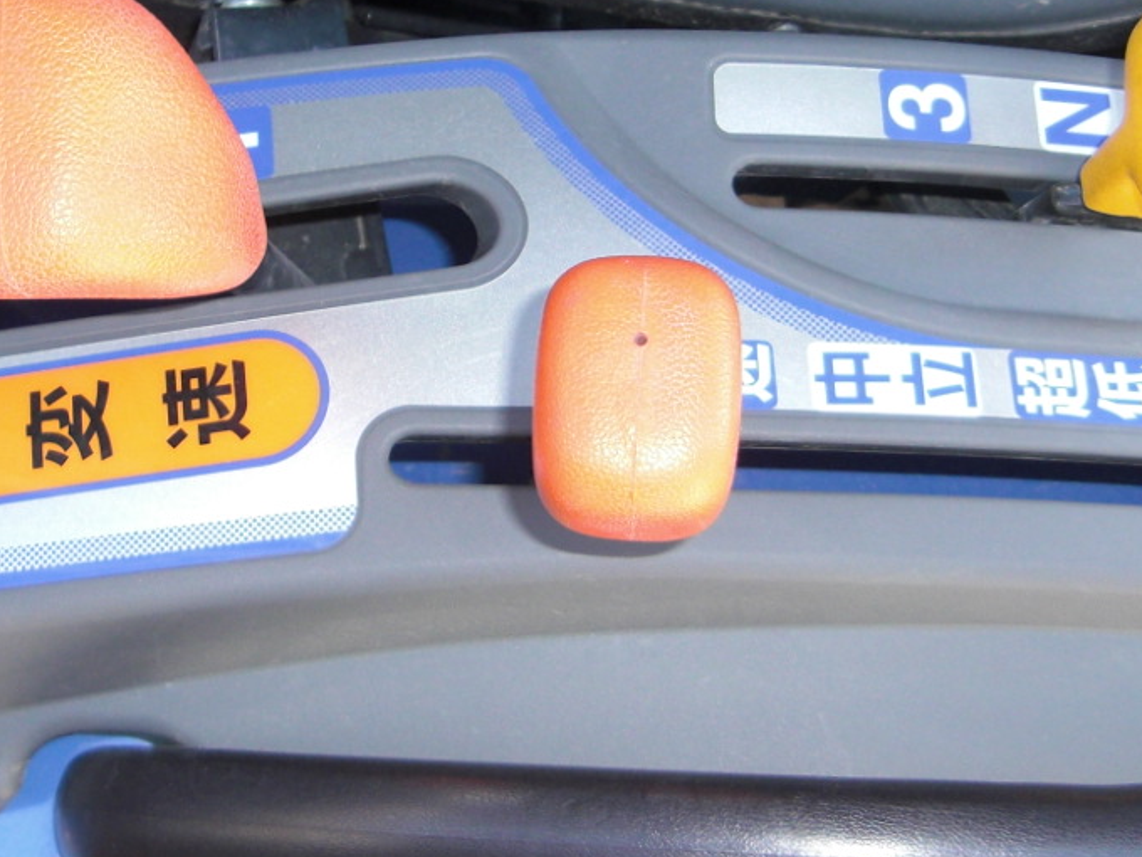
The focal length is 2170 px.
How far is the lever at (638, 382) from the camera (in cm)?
46.0
